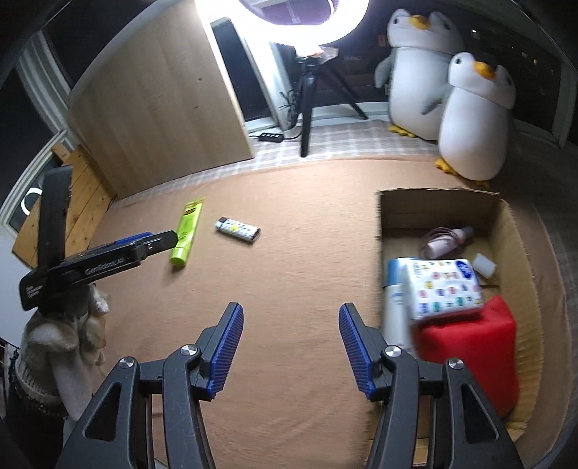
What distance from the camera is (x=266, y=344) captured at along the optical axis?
0.24m

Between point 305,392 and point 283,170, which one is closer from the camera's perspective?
point 305,392

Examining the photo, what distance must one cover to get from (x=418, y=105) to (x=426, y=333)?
364 millimetres

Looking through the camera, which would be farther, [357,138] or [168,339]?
[357,138]

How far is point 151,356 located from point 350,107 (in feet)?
2.08

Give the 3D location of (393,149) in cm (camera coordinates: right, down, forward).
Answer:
(19.0, -18.6, 34.8)

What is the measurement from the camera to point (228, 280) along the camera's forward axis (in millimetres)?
296

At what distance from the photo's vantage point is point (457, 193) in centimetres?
19.3

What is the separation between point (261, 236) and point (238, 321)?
219 mm

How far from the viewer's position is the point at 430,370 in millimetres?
66

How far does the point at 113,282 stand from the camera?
1.258 feet

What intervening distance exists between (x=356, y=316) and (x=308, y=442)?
0.570 feet

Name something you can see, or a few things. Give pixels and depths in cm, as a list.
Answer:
- tissue pack [443, 289]: 15.1 cm

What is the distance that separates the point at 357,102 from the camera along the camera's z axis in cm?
43.4

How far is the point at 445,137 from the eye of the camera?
0.24 m

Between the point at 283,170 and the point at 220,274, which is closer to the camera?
the point at 220,274

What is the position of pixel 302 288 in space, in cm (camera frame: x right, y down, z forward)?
(1.4, 4.5, 26.0)

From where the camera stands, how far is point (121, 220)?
518 millimetres
